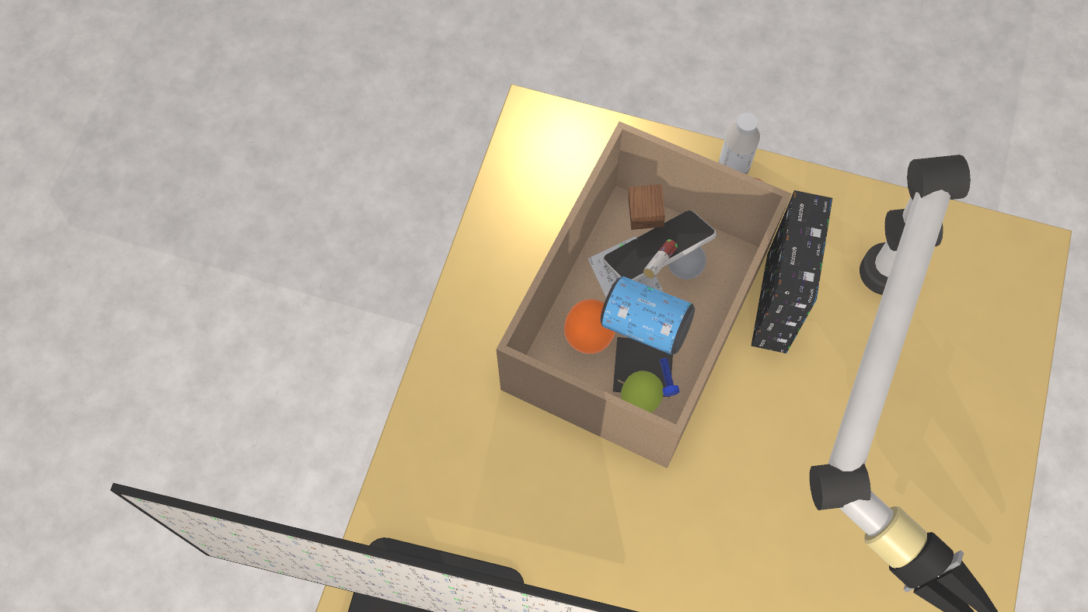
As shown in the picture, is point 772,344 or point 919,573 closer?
point 919,573

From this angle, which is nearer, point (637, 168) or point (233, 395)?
point (637, 168)

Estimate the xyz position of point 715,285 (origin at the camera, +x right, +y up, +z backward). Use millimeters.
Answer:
(253, 30, -1731)

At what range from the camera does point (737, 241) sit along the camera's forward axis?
1758 mm

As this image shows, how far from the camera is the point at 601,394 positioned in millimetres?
1492

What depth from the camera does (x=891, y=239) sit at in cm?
160.2

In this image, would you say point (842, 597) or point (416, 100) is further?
point (416, 100)

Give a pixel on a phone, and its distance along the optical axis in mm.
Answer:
[652, 241], 1657 mm

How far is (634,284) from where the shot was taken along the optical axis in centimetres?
156.7

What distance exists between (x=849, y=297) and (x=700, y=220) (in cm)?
25.9

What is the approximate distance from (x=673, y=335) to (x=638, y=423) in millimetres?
125

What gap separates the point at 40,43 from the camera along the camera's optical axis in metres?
2.832

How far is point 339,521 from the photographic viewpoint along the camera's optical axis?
2392mm

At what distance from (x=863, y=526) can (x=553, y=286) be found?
53.0 centimetres

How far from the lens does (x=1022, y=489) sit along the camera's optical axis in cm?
161.7

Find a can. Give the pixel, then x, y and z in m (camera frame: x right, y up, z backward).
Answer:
(647, 315), at (0.137, -0.013, -1.542)

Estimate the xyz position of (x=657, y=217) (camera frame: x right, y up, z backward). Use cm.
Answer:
(15.9, 12.4, -163.3)

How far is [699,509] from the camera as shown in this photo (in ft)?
5.274

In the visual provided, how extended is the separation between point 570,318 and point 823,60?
1.463m
